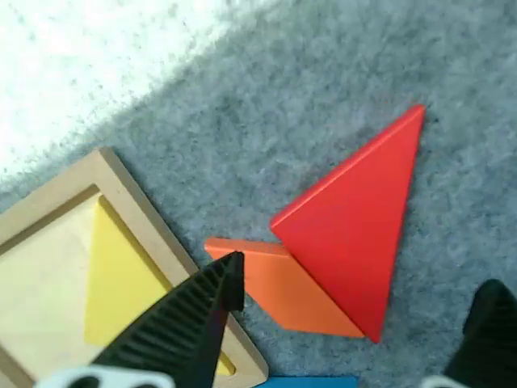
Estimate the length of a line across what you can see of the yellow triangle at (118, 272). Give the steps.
Physical span ≈ 2.9 cm
Endpoints: (89, 270), (163, 276)
Span in the image = √((163 − 89)² + (276 − 270)²) = 74 px
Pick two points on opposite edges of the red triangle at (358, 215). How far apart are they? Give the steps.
Physical span ≈ 3.9 cm
Endpoints: (293, 202), (401, 224)
Span in the image = √((401 − 293)² + (224 − 202)²) = 110 px
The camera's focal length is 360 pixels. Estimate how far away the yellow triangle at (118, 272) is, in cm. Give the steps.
Depth = focal length × physical span / span in the image = 360 × 2.9 / 74 = 14.1 cm
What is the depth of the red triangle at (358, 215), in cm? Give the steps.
Depth = focal length × physical span / span in the image = 360 × 3.9 / 110 = 12.8 cm
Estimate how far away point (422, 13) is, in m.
0.114
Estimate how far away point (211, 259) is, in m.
0.150
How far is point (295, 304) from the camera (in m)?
0.144
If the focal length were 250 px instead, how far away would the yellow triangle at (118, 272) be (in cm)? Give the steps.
Depth = focal length × physical span / span in the image = 250 × 2.9 / 74 = 9.8 cm
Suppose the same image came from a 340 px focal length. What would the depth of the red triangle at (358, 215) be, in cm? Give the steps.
Depth = focal length × physical span / span in the image = 340 × 3.9 / 110 = 12.1 cm
